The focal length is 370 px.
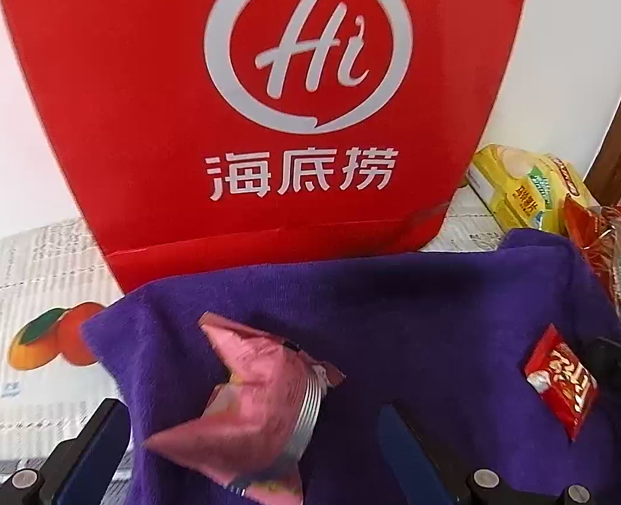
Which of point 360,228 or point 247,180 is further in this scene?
point 360,228

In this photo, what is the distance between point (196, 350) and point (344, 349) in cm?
8.3

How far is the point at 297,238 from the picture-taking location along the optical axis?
210 millimetres

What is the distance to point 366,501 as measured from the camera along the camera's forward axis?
0.491ft

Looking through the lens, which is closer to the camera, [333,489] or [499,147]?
[333,489]

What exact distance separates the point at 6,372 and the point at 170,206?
0.160 metres

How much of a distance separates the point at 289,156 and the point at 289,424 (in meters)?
0.117

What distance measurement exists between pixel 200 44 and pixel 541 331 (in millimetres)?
274

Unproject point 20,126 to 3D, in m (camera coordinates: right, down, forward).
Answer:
(-0.207, -0.105, 0.196)

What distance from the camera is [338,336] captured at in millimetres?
206

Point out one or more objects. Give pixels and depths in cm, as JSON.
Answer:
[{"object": "purple cloth", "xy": [409, 310], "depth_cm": 22.3}, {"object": "crumpled pink snack packet", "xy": [256, 417], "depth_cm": 12.5}, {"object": "red packet", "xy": [560, 381], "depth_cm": 18.7}, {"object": "tall red paper bag", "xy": [261, 73], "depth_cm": 13.1}]

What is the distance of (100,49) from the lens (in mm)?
101

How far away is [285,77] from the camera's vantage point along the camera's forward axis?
0.135 metres

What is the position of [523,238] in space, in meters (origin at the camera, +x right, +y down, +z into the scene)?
(0.176, -0.017, 0.263)

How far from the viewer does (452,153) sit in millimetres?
193

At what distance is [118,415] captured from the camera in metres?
0.087

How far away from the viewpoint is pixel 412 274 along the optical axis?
22.0 cm

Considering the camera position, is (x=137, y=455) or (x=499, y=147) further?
(x=499, y=147)
